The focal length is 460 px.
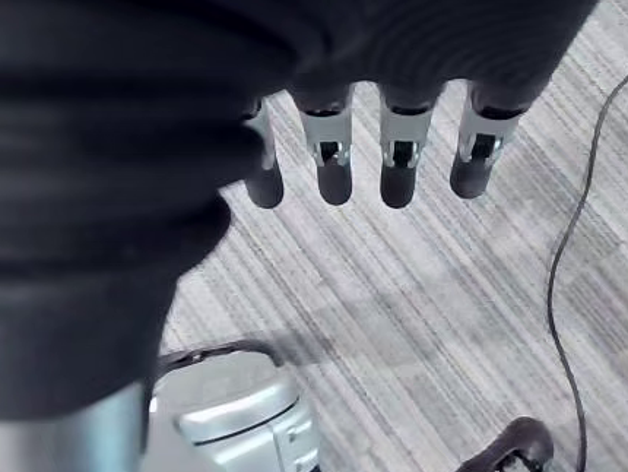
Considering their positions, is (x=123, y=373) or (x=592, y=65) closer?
(x=123, y=373)

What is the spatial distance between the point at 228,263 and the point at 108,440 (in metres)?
0.600

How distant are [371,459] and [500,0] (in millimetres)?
633

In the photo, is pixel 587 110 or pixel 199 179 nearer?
pixel 199 179

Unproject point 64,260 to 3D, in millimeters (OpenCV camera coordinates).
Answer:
(-32, 3, 63)

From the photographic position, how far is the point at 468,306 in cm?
61.1

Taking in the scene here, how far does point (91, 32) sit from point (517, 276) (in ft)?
2.074

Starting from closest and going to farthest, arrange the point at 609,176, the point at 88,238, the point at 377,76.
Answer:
the point at 88,238
the point at 377,76
the point at 609,176

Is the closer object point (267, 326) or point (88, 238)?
point (88, 238)

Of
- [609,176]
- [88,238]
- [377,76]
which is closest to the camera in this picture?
[88,238]

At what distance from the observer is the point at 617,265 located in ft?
1.919

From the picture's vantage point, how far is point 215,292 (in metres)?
0.674

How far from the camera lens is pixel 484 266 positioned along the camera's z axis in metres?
0.613

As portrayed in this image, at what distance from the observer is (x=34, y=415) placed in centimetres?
7.2

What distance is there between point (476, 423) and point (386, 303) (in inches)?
7.54

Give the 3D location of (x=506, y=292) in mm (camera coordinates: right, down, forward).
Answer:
(255, 76, 601)

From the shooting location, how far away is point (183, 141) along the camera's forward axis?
0.201ft

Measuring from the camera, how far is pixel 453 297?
613mm

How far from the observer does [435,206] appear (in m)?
0.633

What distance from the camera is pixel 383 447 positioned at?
0.607 m

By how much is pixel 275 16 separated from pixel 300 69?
11 millimetres

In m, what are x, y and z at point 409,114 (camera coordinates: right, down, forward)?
(0.031, -0.040, 0.150)

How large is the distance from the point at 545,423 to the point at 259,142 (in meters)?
0.644
